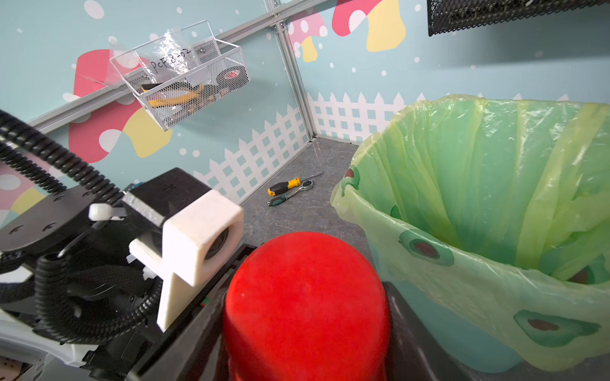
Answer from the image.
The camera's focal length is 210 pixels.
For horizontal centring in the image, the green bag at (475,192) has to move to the left.
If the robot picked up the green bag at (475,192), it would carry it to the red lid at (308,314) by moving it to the left in the frame.
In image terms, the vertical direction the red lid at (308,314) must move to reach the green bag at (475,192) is up.
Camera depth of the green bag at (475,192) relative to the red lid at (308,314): farther.
